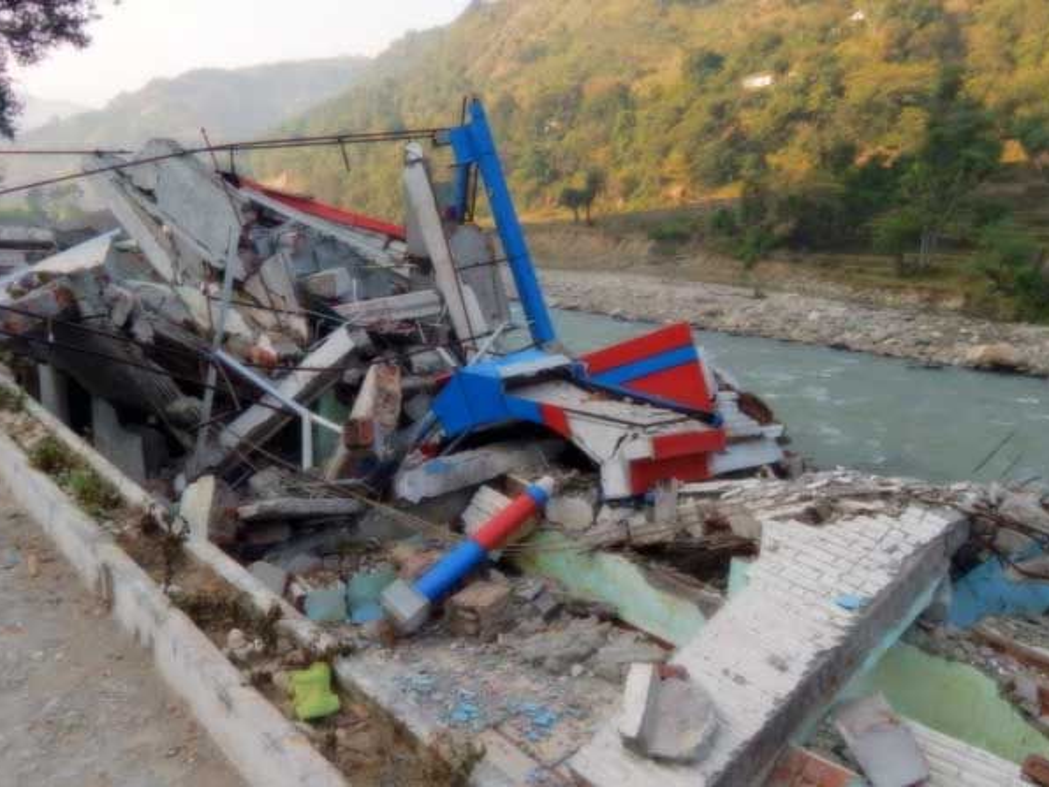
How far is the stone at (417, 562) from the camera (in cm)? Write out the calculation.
Opposite edges: (387, 553), (440, 553)
Real size ≈ 37.8 cm
Apparent size = 440 - 387 = 53 px
Focal length ≈ 840 px
Distance = focal length * real size / apparent size = 840 * 37.8 / 53 = 599.1 cm
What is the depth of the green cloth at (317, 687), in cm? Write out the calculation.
Opposite edges: (309, 664), (324, 718)
Real size ≈ 17.6 cm
Apparent size = sqrt((324 - 309)^2 + (718 - 664)^2) = 56 px
Distance = focal length * real size / apparent size = 840 * 17.6 / 56 = 264.0 cm
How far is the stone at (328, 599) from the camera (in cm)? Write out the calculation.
Opposite edges: (303, 602), (347, 602)
Real size ≈ 28.7 cm
Apparent size = 347 - 303 = 44 px
Distance = focal length * real size / apparent size = 840 * 28.7 / 44 = 547.9 cm
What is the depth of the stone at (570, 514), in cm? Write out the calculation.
Opposite edges: (545, 511), (595, 511)
Real size ≈ 36.2 cm
Apparent size = 595 - 545 = 50 px
Distance = focal length * real size / apparent size = 840 * 36.2 / 50 = 608.2 cm
